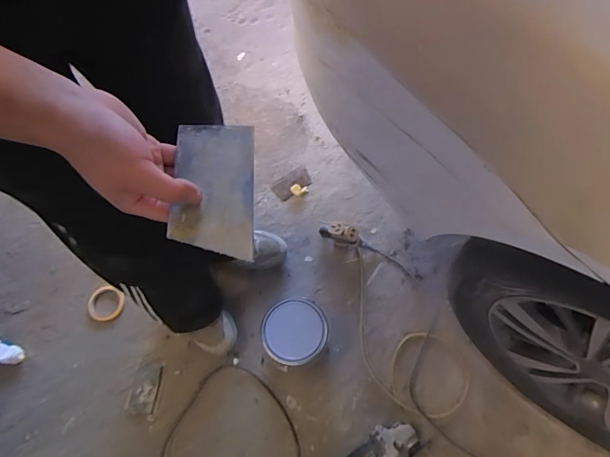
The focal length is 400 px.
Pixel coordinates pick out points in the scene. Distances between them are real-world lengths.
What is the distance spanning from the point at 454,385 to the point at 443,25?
0.85 metres

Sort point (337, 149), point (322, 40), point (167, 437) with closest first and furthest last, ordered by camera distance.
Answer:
point (322, 40) → point (167, 437) → point (337, 149)

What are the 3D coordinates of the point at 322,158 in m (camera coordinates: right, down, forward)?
(0.059, -0.233, 1.316)

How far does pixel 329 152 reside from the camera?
51.98 inches

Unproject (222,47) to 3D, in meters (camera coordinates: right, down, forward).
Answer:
(-0.319, -0.704, 1.545)

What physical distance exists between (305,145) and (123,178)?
104.9cm

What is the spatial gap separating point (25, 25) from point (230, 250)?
36.9 cm

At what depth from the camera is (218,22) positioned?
5.238 ft

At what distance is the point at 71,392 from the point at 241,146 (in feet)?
3.15

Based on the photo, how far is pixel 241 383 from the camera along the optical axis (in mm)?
1025

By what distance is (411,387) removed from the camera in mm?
1002

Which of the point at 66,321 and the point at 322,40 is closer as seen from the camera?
the point at 322,40

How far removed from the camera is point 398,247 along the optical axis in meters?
1.17

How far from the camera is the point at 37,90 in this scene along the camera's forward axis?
307 millimetres

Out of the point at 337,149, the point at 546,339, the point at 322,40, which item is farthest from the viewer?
the point at 337,149

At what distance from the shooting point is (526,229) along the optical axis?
0.51 meters

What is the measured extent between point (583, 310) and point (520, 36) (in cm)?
41.5

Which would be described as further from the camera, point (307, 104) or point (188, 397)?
point (307, 104)

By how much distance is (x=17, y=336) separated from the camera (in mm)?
1072

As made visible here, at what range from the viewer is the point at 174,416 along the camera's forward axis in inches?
39.48

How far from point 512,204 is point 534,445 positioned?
0.76m

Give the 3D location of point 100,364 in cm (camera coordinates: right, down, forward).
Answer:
(-53.9, 35.7, 105.1)

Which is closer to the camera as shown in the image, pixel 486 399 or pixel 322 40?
pixel 322 40
